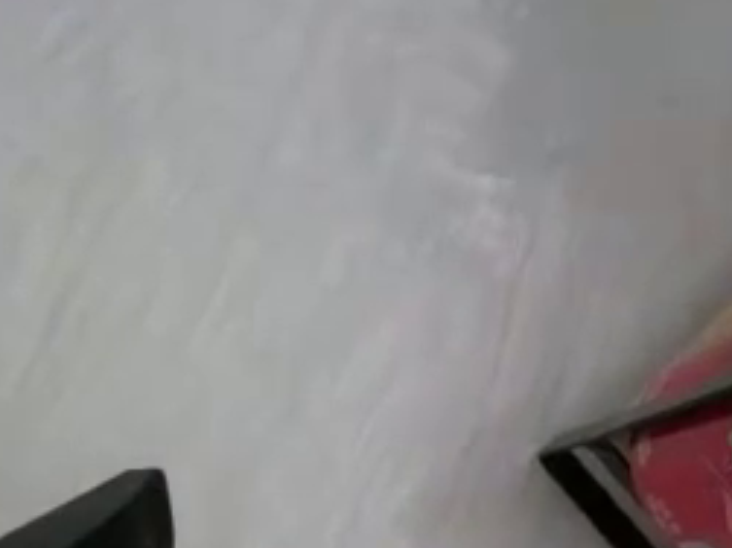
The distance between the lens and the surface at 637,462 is 25.0 centimeters.
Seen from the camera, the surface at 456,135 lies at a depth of 33.5 centimeters.
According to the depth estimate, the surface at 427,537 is 28.5 centimeters from the camera.
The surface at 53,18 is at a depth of 31.3 centimeters.
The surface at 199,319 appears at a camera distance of 29.1 centimeters.
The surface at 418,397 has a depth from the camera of 29.9 centimeters.
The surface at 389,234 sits 31.6 centimeters from the camera.
